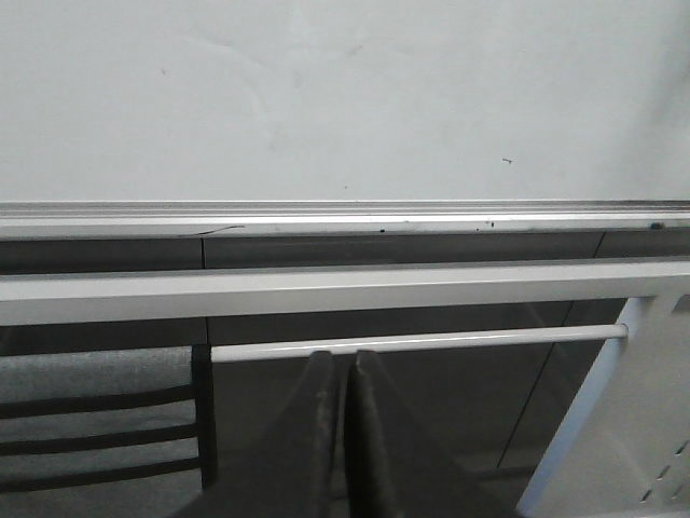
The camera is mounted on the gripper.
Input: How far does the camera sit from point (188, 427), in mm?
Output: Depth: 349 millimeters.
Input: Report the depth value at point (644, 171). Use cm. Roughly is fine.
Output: Maybe 30 centimeters.
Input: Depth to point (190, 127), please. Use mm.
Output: Around 238 millimeters.
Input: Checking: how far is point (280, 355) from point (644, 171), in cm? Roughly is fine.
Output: Around 24 centimeters, point to point.
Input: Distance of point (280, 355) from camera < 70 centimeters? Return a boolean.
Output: true
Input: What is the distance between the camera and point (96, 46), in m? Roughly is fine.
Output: Maybe 0.21 meters.
